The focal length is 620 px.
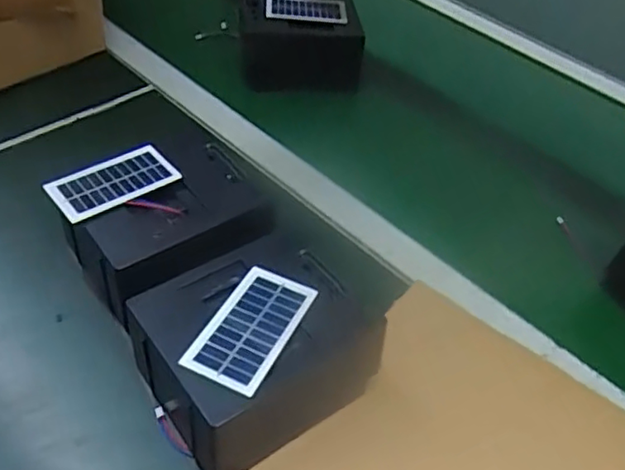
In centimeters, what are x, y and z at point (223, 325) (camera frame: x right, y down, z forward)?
(-5.8, 5.9, 39.9)

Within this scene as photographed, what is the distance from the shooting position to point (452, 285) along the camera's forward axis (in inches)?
21.20

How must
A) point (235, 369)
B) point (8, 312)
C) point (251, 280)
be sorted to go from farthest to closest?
point (8, 312)
point (251, 280)
point (235, 369)

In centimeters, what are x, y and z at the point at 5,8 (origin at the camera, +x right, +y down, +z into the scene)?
(-32.4, -23.8, 64.2)

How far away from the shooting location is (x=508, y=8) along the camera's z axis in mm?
1028

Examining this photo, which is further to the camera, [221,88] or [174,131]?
[221,88]

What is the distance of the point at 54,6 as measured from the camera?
2.046ft

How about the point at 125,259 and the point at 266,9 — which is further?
the point at 266,9

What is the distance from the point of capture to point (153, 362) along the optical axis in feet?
1.418

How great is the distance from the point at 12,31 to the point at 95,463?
443mm

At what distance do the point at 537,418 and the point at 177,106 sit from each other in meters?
0.468

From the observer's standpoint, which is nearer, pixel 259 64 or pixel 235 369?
pixel 235 369

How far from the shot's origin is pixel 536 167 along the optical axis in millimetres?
712

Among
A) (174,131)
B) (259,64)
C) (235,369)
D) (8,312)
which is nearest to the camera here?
(235,369)

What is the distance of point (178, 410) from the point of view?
437 mm

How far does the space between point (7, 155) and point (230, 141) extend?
0.221m

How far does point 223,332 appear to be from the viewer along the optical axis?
1.301 feet

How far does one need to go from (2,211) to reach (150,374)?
233 millimetres

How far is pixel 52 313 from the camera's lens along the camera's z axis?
0.487 metres

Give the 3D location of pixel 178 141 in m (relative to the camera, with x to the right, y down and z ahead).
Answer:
(-0.129, -0.090, 0.591)

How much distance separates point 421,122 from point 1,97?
18.46 inches

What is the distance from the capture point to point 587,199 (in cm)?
70.1

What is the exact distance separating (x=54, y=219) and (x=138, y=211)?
0.427 feet
